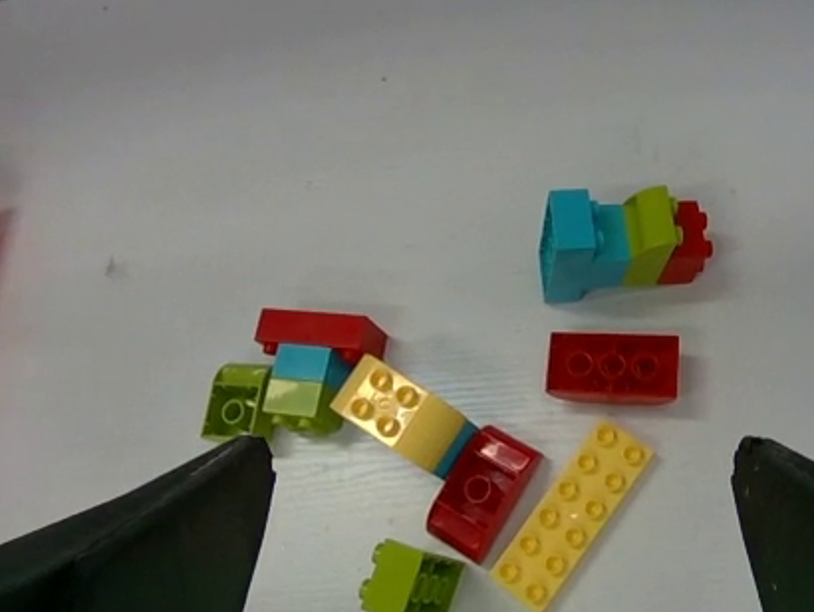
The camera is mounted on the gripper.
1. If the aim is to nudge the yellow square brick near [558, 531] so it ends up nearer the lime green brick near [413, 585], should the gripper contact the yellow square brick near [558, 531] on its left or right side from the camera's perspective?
right
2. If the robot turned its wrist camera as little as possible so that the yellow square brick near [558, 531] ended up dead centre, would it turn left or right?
right
